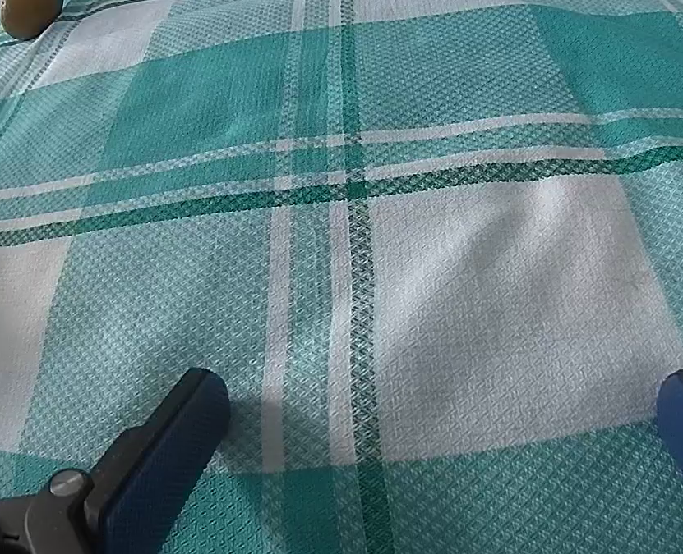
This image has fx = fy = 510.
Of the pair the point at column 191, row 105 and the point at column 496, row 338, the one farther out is the point at column 191, row 105.
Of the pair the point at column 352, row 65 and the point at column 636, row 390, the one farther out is the point at column 352, row 65.
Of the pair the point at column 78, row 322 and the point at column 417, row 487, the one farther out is the point at column 78, row 322.
